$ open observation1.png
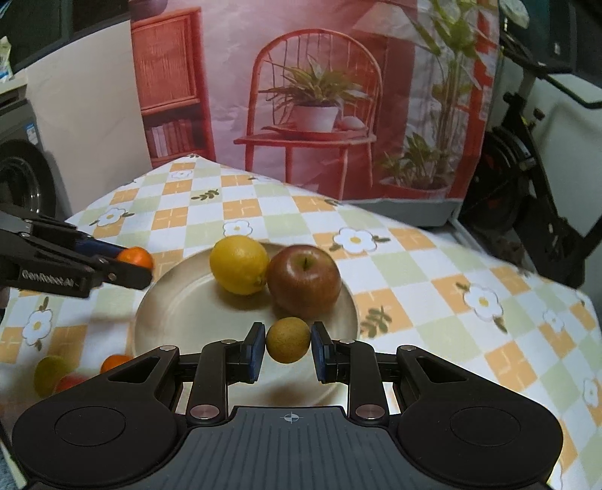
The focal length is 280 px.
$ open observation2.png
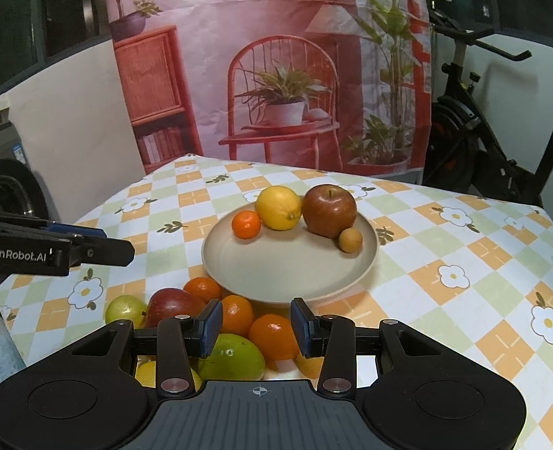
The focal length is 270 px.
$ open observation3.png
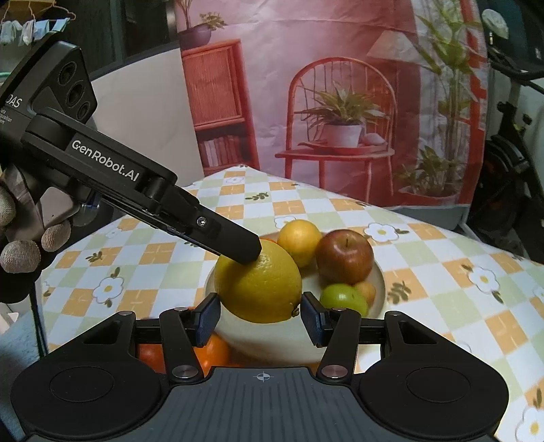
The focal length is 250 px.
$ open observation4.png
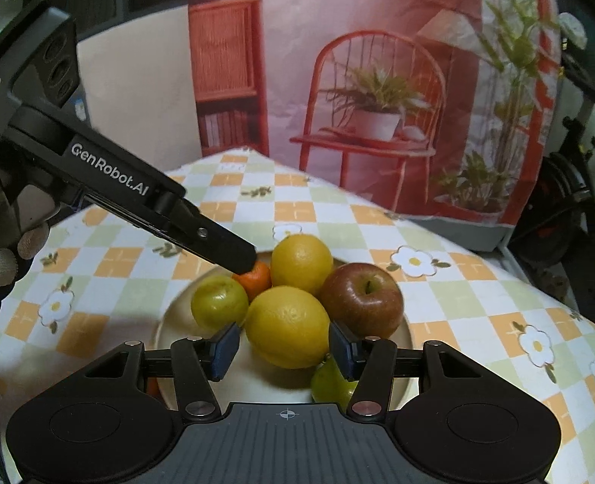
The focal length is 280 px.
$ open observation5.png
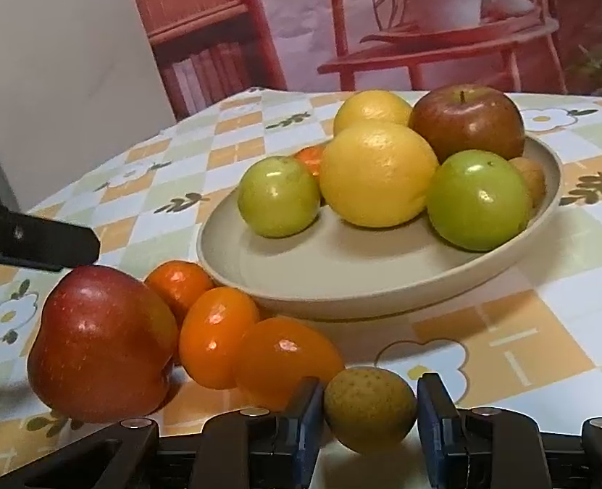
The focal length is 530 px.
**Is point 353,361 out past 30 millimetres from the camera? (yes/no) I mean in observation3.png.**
yes

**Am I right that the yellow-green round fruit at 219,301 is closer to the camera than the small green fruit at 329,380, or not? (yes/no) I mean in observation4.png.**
no

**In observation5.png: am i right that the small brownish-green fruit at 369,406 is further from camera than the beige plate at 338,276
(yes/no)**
no

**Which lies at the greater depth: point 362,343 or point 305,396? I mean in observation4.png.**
point 305,396

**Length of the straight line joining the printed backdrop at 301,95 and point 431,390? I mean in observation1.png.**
847 millimetres

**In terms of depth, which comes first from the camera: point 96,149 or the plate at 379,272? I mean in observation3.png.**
point 96,149

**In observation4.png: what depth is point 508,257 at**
994 millimetres

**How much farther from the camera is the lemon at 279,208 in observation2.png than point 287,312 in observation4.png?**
150 millimetres

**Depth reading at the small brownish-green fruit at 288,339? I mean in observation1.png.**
131 millimetres

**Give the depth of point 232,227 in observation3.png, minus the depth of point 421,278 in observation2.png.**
-130 millimetres

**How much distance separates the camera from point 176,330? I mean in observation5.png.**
213 millimetres

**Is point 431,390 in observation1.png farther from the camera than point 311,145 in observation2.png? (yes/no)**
no

